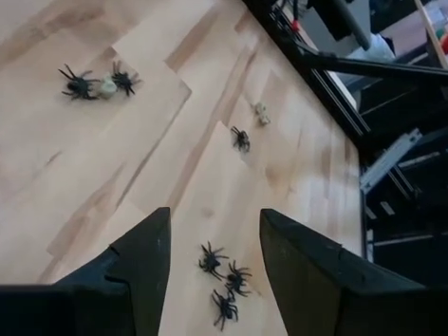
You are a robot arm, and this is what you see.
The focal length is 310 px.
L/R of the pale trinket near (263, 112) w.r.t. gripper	right
